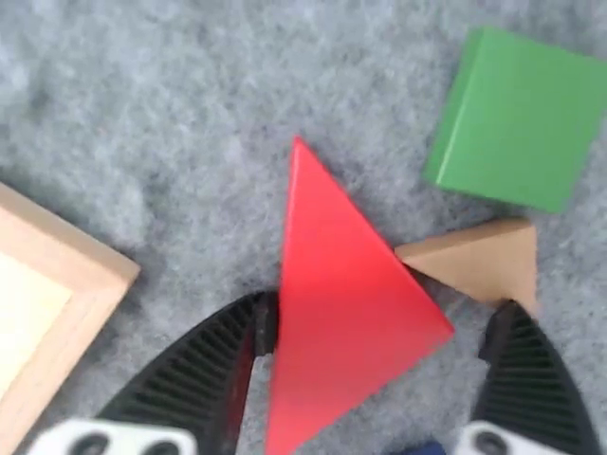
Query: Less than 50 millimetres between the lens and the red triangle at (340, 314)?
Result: no
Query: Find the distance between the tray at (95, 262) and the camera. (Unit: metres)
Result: It's about 0.099 metres away.
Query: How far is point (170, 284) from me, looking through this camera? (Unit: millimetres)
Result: 113 millimetres, roughly.
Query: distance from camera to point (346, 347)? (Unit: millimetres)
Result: Roughly 115 millimetres from the viewpoint.
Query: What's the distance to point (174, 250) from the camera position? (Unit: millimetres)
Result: About 110 millimetres from the camera.
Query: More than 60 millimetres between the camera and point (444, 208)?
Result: yes
